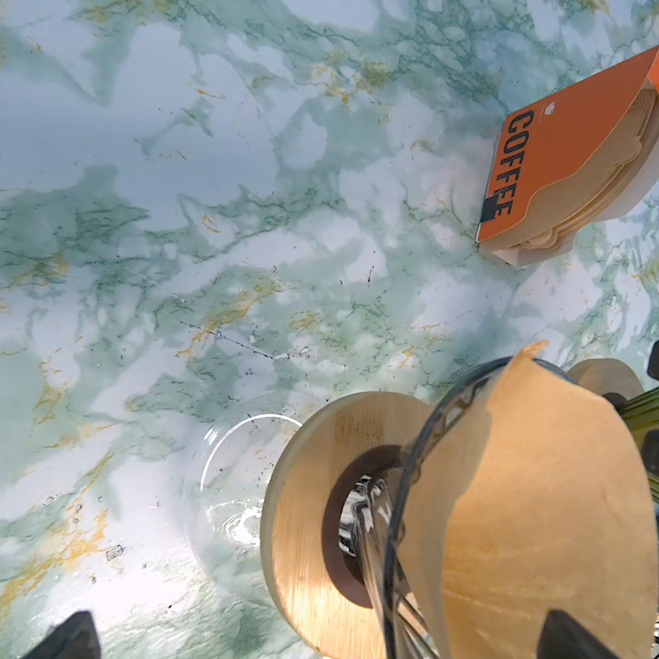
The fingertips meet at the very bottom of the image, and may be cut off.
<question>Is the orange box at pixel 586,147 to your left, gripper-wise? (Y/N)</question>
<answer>N</answer>
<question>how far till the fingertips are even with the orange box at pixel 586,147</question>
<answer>11.0 inches from the fingertips.</answer>
